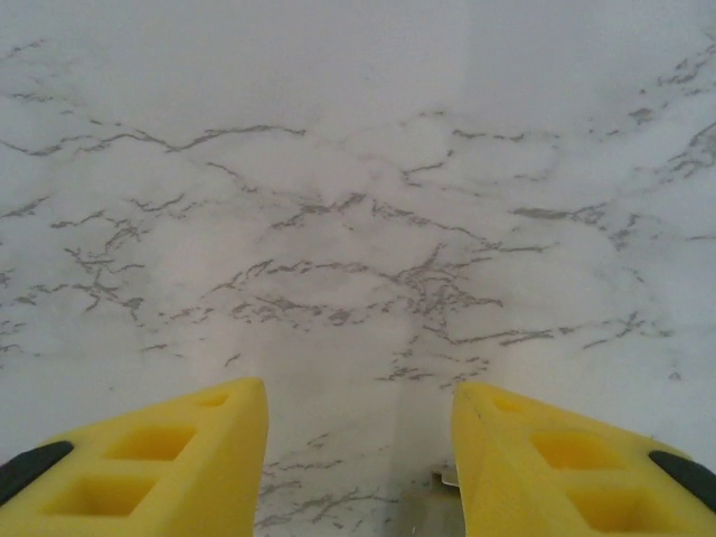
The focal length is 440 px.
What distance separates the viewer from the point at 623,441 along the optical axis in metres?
0.066

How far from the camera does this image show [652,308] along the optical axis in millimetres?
100

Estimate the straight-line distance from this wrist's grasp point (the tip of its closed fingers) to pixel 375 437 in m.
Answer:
0.016

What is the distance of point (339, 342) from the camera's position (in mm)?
108

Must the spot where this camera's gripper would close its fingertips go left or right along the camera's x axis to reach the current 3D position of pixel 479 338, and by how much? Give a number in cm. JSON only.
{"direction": "right", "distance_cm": 2.8}

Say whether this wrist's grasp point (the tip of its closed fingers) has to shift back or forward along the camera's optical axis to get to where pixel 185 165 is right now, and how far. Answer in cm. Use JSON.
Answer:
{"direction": "forward", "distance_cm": 1.9}

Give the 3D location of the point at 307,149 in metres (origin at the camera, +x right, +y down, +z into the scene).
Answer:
(-0.013, -0.030, 0.111)

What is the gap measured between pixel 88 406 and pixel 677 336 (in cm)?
14.6

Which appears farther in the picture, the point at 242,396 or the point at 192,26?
the point at 192,26

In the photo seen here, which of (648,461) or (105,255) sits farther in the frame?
(105,255)

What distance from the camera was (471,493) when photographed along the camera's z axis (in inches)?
3.17

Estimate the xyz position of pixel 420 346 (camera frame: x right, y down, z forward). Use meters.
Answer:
(0.015, 0.019, 0.106)

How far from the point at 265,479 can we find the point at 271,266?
0.174ft

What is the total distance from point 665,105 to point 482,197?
0.155 ft

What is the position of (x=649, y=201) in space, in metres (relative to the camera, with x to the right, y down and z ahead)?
(0.068, -0.015, 0.101)

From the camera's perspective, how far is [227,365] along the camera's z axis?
0.111 metres

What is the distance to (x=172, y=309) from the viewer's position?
113 mm

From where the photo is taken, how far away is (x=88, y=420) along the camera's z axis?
0.114m

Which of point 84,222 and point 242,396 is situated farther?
point 84,222

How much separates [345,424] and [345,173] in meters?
0.062

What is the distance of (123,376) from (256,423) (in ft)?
0.162

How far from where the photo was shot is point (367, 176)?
10.9 cm

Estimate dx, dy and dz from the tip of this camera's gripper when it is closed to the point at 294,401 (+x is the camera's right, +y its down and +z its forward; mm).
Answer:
(-16, 4, 13)

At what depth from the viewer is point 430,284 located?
106mm
